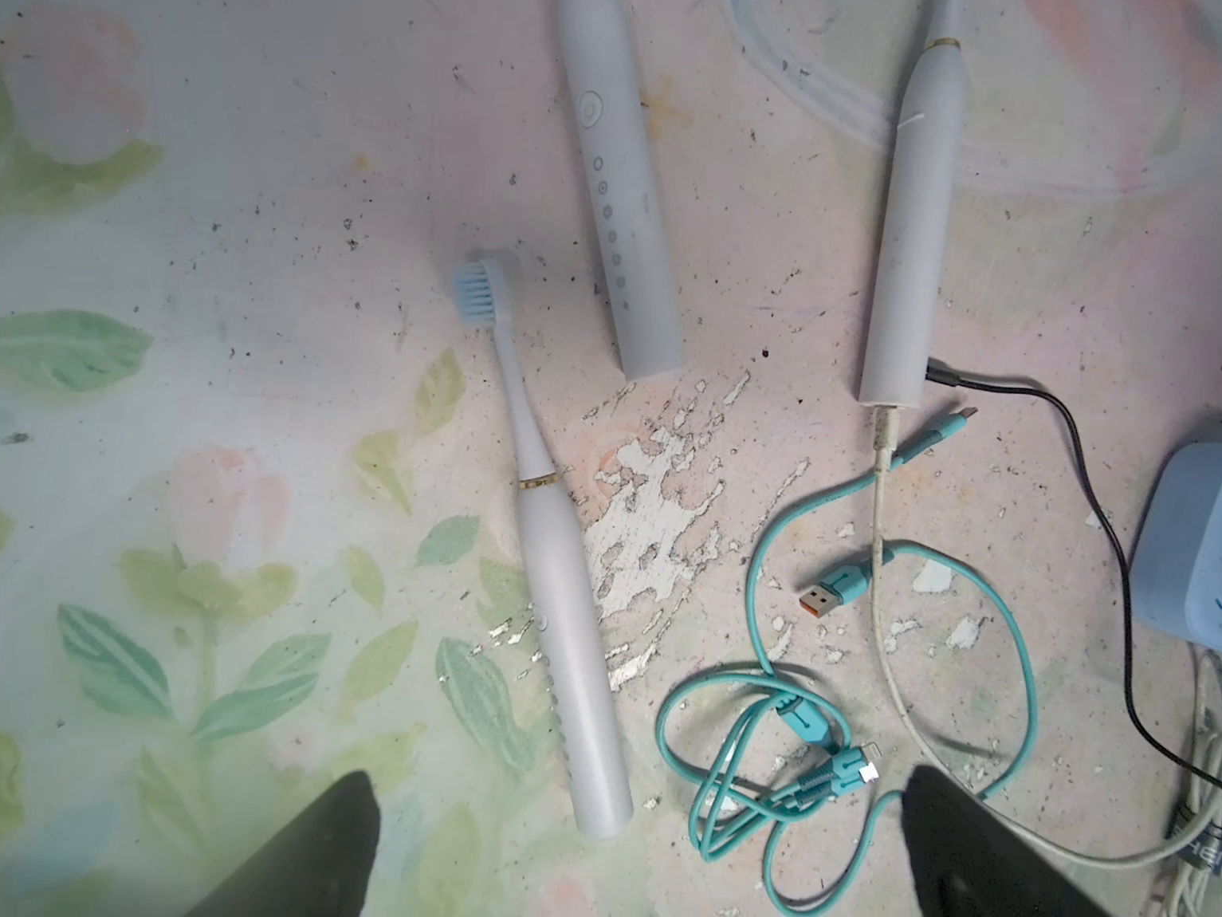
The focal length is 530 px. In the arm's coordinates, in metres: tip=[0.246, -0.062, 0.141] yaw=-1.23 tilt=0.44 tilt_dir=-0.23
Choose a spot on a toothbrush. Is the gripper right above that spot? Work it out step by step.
Toothbrush: pixel (561, 623)
Going straight down, the gripper lands at: (566, 586)
Offset right in the picture ≈ -0.002 m
Offset up in the picture ≈ -0.013 m
Picture right, in the arm's axes = (cos(yaw), sin(yaw)) = (cos(-1.23), sin(-1.23)) = (0.334, -0.942)
Picture up, in the arm's axes = (-sin(yaw), cos(yaw)) = (0.942, 0.334)
Move = offset right · picture right + offset up · picture up = -0.002 · (0.334, -0.942) + (-0.013) · (0.942, 0.334) = (-0.013, -0.002) m
Target = tip + move = (0.246, -0.062) + (-0.013, -0.002) = (0.233, -0.064) m
Length of the move = √((-0.013)² + (-0.002)²) = 0.013 m
Lined up (within 0.02 m)? 0.013 < 0.02, so yes
